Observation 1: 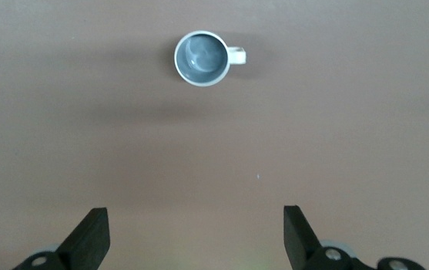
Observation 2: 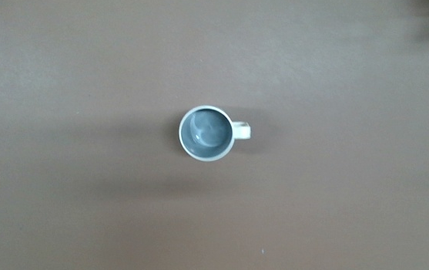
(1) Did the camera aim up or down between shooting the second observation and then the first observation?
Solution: down
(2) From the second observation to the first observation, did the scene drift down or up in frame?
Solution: up
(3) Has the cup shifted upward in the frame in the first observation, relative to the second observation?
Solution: yes
